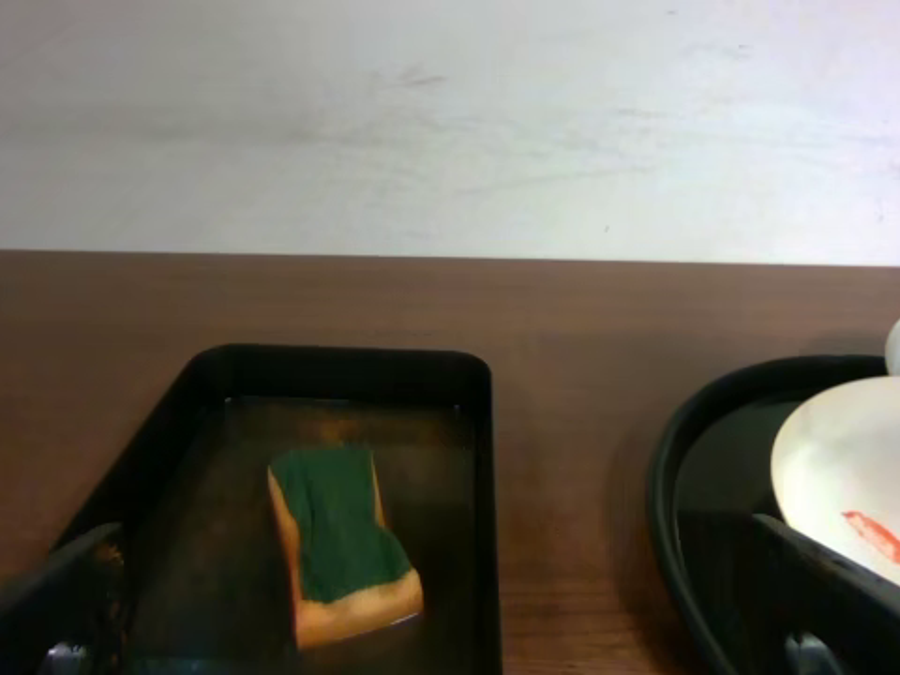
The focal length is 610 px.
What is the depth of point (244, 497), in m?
0.331
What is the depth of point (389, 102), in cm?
56.4
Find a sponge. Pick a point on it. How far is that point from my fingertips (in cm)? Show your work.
Where the fingertips would meet: at (435, 554), depth ≈ 9.5 cm
Sponge: at (353, 578), depth ≈ 26.1 cm
Ahead = object depth - fingertip depth = 26.1 - 9.5 = 16.6 cm
Right of the fingertips ≈ -3.7 cm
Down from the fingertips ≈ 6.9 cm
Distance = sqrt(ahead^2 + right^2 + down^2) = sqrt(16.6^2 + (-3.7)^2 + 6.9^2) = 18.4 cm
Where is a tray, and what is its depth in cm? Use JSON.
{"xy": [786, 610], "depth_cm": 8.0}
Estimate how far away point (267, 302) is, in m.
0.542
